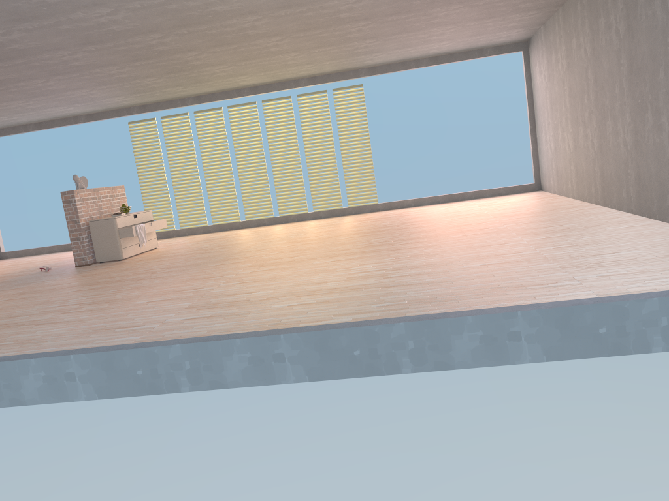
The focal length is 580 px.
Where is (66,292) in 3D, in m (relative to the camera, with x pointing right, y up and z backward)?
(-2.69, -0.42, -5.82)

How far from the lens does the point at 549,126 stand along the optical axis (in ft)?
28.7

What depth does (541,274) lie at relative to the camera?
12.2 feet

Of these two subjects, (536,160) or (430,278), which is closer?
(430,278)

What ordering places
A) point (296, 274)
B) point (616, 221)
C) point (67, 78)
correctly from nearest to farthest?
point (296, 274), point (616, 221), point (67, 78)

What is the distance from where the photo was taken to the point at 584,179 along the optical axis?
7.24 metres

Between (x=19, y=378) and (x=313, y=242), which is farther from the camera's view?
(x=313, y=242)

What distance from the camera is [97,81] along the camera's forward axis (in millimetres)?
7943

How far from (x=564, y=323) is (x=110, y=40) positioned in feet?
17.8

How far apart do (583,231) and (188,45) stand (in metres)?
4.70

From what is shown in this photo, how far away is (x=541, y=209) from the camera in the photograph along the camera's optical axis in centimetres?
715

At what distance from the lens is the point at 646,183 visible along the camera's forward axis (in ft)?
17.4

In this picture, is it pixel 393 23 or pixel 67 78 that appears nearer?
pixel 393 23

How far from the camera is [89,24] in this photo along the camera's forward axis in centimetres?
535

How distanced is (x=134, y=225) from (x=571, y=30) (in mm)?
6585

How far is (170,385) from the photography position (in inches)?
109

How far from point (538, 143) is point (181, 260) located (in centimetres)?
616

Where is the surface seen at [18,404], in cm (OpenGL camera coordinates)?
(-157, -77, -289)

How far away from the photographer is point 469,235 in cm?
582

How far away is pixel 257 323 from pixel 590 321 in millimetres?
1857

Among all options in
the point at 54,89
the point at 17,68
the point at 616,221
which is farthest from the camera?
the point at 54,89

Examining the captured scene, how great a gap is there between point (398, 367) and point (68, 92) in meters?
7.66

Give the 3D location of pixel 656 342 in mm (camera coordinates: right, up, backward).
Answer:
(1348, -387, -2427)
